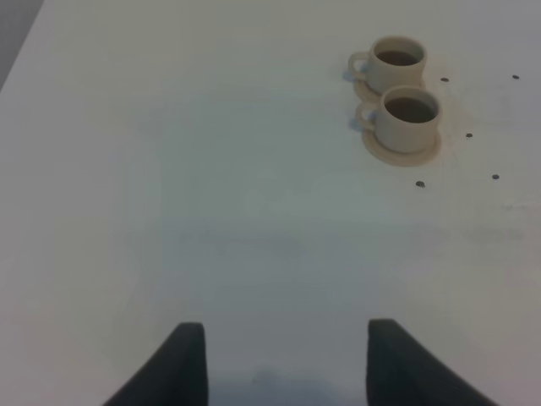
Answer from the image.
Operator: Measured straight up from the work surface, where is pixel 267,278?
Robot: approx. 0.000 m
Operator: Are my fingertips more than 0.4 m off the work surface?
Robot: no
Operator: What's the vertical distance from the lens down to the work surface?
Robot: approx. 0.300 m
